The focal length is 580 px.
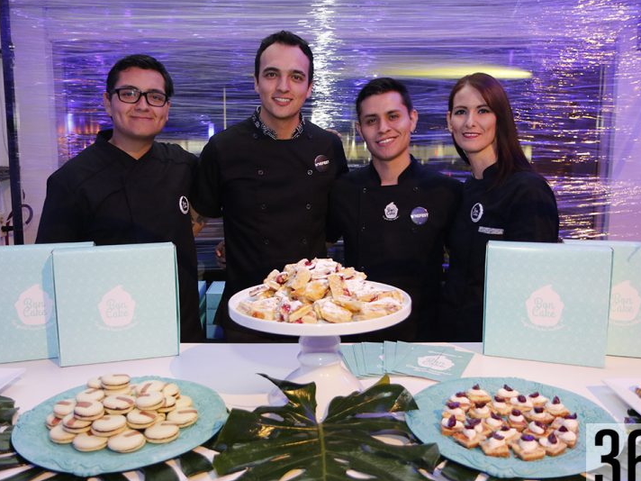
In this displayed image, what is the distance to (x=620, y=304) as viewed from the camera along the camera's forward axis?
1.52 meters

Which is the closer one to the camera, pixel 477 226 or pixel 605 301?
pixel 605 301

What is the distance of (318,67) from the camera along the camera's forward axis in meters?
3.24

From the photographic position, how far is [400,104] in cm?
228

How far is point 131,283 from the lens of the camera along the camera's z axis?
1.49 meters

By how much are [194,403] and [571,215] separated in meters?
2.77

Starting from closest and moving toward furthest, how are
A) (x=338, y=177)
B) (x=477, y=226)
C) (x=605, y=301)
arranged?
(x=605, y=301), (x=477, y=226), (x=338, y=177)

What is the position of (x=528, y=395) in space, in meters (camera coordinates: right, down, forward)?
(0.43, 0.32, 1.19)

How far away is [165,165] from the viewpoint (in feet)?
7.64

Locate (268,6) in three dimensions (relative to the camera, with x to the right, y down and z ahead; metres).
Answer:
(-0.28, -1.28, 3.19)

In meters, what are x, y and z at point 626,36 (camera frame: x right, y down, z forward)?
(1.65, -1.10, 3.15)

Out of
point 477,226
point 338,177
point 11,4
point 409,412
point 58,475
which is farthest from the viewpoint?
point 11,4

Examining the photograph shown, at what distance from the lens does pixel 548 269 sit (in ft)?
4.88

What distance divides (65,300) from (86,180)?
33.2 inches

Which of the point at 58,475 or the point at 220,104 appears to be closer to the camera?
the point at 58,475

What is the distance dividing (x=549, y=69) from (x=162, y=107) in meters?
2.14

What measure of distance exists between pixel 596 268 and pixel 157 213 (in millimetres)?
1545

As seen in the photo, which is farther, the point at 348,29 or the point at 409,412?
the point at 348,29

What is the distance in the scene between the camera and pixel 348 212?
238 cm

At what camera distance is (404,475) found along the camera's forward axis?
0.94 m

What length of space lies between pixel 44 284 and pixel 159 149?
40.0 inches

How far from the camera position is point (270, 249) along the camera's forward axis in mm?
2399

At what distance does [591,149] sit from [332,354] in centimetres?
258
